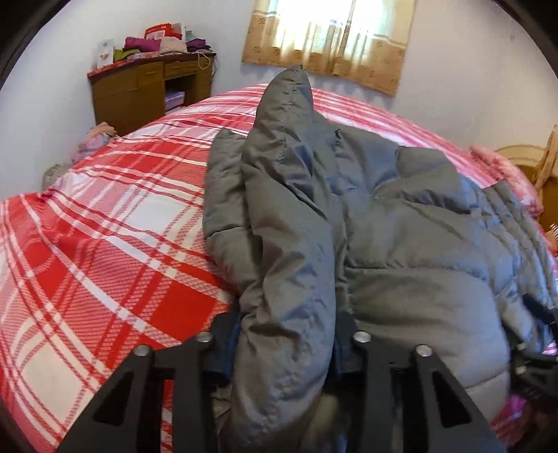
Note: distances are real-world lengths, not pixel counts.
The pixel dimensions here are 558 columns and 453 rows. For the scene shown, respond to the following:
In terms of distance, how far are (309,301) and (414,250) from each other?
78mm

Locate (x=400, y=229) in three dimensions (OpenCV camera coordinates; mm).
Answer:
(79, -7, 127)

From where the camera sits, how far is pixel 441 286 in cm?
9.3

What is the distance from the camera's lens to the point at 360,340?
0.236ft

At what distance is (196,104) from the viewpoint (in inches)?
15.73

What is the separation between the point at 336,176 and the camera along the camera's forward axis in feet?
0.49

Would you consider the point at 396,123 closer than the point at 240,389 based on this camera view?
No

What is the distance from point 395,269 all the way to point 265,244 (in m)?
0.07

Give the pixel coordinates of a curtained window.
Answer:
[335,38]

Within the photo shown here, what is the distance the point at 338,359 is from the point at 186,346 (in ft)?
0.18

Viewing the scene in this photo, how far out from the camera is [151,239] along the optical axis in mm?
137

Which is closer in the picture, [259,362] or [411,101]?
[259,362]

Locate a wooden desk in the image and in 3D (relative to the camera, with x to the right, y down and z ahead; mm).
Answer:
(150, 91), at (-921, -1055, 1029)

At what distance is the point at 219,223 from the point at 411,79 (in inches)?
93.62

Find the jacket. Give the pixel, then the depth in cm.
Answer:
(401, 227), 12.8 cm

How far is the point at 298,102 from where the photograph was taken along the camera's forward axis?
13.5 centimetres

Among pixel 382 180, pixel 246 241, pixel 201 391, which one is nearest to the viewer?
pixel 201 391

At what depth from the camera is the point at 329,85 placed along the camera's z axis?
1661mm

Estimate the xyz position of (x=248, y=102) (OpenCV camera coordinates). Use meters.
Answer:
(-0.080, -0.337, 0.444)

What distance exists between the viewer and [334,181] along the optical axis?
14.5 cm
